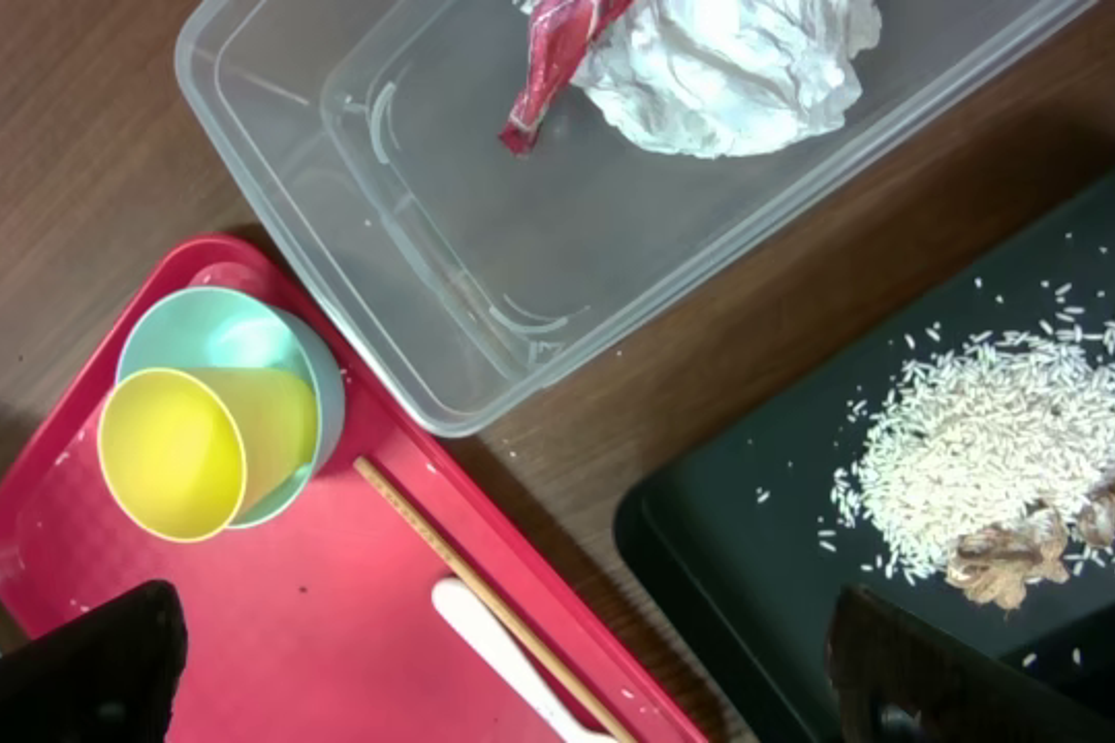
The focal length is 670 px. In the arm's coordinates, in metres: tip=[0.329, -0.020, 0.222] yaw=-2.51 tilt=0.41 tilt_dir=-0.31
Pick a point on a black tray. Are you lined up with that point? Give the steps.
Black tray: at (731, 566)
Spot straight below the gripper: (629, 396)
Gap right in the picture ≈ 0.050 m
Gap up in the picture ≈ -0.080 m
Picture right, in the arm's axes = (cos(yaw), sin(yaw)) = (cos(-2.51), sin(-2.51)) = (-0.807, -0.590)
Picture up, in the arm's axes = (-sin(yaw), cos(yaw)) = (0.590, -0.807)
Move = gap right · picture right + gap up · picture up = 0.050 · (-0.807, -0.590) + (-0.080) · (0.590, -0.807) = (-0.088, 0.035) m
New position = tip + move = (0.329, -0.020) + (-0.088, 0.035) = (0.241, 0.015) m
Distance to move = √((-0.088)² + 0.035²) = 0.095 m
Lined up (within 0.02 m)? 0.095 ≥ 0.02, so no
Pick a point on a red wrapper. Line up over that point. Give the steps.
Red wrapper: at (554, 31)
Spot straight below the gripper: (629, 396)
Gap right in the picture ≈ -0.032 m
Gap up in the picture ≈ 0.159 m
Picture right, in the arm's axes = (cos(yaw), sin(yaw)) = (cos(-2.51), sin(-2.51)) = (-0.807, -0.590)
Picture up, in the arm's axes = (-sin(yaw), cos(yaw)) = (0.590, -0.807)
Move = gap right · picture right + gap up · picture up = -0.032 · (-0.807, -0.590) + 0.159 · (0.590, -0.807) = (0.120, -0.109) m
New position = tip + move = (0.329, -0.020) + (0.120, -0.109) = (0.449, -0.129) m
Distance to move = √(0.120² + (-0.109)²) = 0.162 m
Lined up before moving (within 0.02 m)? 0.162 ≥ 0.02, so no
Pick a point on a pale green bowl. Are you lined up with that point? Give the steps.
Pale green bowl: at (209, 327)
Spot straight below the gripper: (629, 396)
Gap right in the picture ≈ -0.215 m
Gap up in the picture ≈ 0.031 m
Picture right, in the arm's axes = (cos(yaw), sin(yaw)) = (cos(-2.51), sin(-2.51)) = (-0.807, -0.590)
Picture up, in the arm's axes = (-sin(yaw), cos(yaw)) = (0.590, -0.807)
Move = gap right · picture right + gap up · picture up = -0.215 · (-0.807, -0.590) + 0.031 · (0.590, -0.807) = (0.192, 0.102) m
New position = tip + move = (0.329, -0.020) + (0.192, 0.102) = (0.521, 0.082) m
Distance to move = √(0.192² + 0.102²) = 0.217 m
Lined up (within 0.02 m)? 0.217 ≥ 0.02, so no
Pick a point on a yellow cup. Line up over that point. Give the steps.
Yellow cup: at (209, 430)
Spot straight below the gripper: (629, 396)
Gap right in the picture ≈ -0.190 m
Gap up in the picture ≈ -0.016 m
Picture right, in the arm's axes = (cos(yaw), sin(yaw)) = (cos(-2.51), sin(-2.51)) = (-0.807, -0.590)
Picture up, in the arm's axes = (-sin(yaw), cos(yaw)) = (0.590, -0.807)
Move = gap right · picture right + gap up · picture up = -0.190 · (-0.807, -0.590) + (-0.016) · (0.590, -0.807) = (0.144, 0.125) m
New position = tip + move = (0.329, -0.020) + (0.144, 0.125) = (0.473, 0.105) m
Distance to move = √(0.144² + 0.125²) = 0.191 m
Lined up before moving (within 0.02 m)? 0.191 ≥ 0.02, so no
